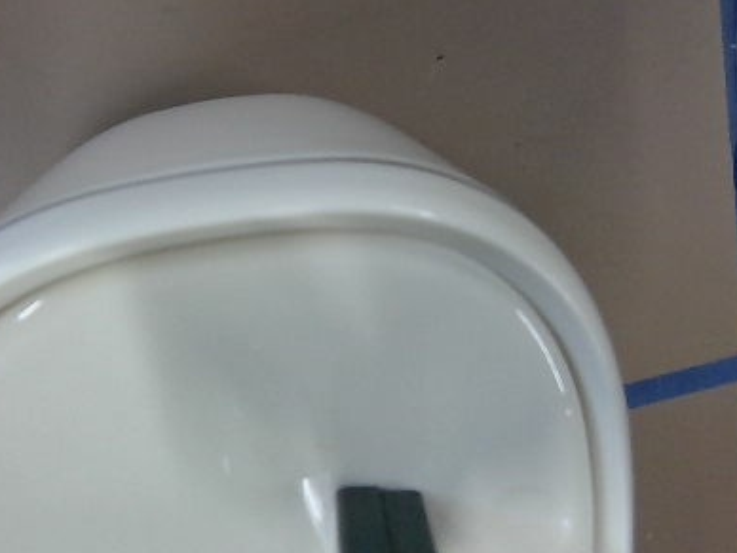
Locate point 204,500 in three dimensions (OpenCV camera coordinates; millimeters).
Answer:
(-28, 38, 151)

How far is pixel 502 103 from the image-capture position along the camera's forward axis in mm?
268

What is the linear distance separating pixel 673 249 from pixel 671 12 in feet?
0.252

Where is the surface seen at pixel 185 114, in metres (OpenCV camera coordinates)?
(-0.050, -0.044, 0.233)

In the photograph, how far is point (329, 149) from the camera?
20.6cm

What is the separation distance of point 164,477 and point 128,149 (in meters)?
0.087

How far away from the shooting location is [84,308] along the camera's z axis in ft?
0.440

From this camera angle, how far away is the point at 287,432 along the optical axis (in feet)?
0.487

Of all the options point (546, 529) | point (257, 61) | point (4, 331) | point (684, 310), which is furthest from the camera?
point (684, 310)

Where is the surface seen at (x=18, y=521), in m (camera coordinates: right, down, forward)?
(-0.058, 0.041, 0.146)

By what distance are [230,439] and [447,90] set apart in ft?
0.493

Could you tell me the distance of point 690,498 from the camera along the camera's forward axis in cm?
33.1

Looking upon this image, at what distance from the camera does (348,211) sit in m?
0.132

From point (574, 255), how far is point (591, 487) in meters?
0.141

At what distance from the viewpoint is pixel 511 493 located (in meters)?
0.158

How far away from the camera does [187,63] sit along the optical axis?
0.816 ft

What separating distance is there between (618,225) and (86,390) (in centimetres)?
19.8

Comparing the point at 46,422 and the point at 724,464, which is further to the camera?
the point at 724,464

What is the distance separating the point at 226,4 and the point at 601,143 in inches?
4.84

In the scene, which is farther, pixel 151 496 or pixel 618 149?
pixel 618 149

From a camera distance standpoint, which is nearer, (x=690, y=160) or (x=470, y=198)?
(x=470, y=198)

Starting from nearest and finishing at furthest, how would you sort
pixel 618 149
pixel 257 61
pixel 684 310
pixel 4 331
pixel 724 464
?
1. pixel 4 331
2. pixel 257 61
3. pixel 618 149
4. pixel 684 310
5. pixel 724 464

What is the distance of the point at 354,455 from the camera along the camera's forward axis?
15.2cm
